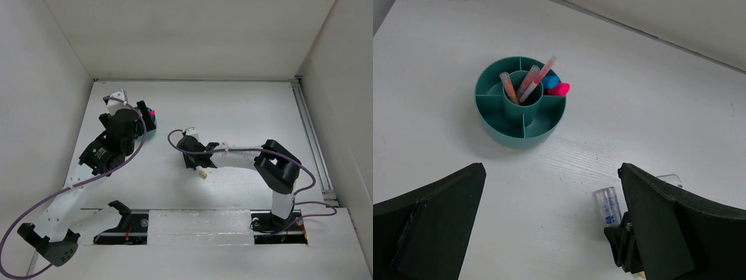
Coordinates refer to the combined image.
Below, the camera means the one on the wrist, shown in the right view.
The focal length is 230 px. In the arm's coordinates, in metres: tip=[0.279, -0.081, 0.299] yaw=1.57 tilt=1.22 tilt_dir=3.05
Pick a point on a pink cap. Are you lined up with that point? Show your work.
Pink cap: pixel (559, 89)
Where the gripper would land if it went straight down: (521, 200)
Offset right in the image ≈ 0.046 m
Offset up in the image ≈ 0.168 m
Image right, in the arm's axes = (cos(yaw), sin(yaw)) = (cos(1.57), sin(1.57)) = (0.001, 1.000)
Image up, in the arm's axes = (-sin(yaw), cos(yaw)) = (-1.000, 0.001)
Move = offset right × image right + offset up × image up = 0.046 × (0.001, 1.000) + 0.168 × (-1.000, 0.001) = (-0.168, 0.046) m
Goal = tip + move = (0.279, -0.081) + (-0.168, 0.046) = (0.111, -0.035) m
Distance to move = √((-0.168)² + 0.046²) = 0.174 m
Lined up (within 0.02 m)? 0.174 ≥ 0.02, so no
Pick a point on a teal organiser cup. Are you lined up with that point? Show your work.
Teal organiser cup: pixel (520, 121)
Where the gripper would land if it went straight down: (521, 200)
Offset right in the image ≈ -0.013 m
Offset up in the image ≈ 0.127 m
Image right, in the arm's axes = (cos(yaw), sin(yaw)) = (cos(1.57), sin(1.57)) = (0.001, 1.000)
Image up, in the arm's axes = (-sin(yaw), cos(yaw)) = (-1.000, 0.001)
Move = offset right × image right + offset up × image up = -0.013 × (0.001, 1.000) + 0.127 × (-1.000, 0.001) = (-0.127, -0.013) m
Goal = tip + move = (0.279, -0.081) + (-0.127, -0.013) = (0.152, -0.094) m
Distance to move = √((-0.127)² + (-0.013)²) = 0.128 m
Lined up (within 0.02 m)? 0.128 ≥ 0.02, so no
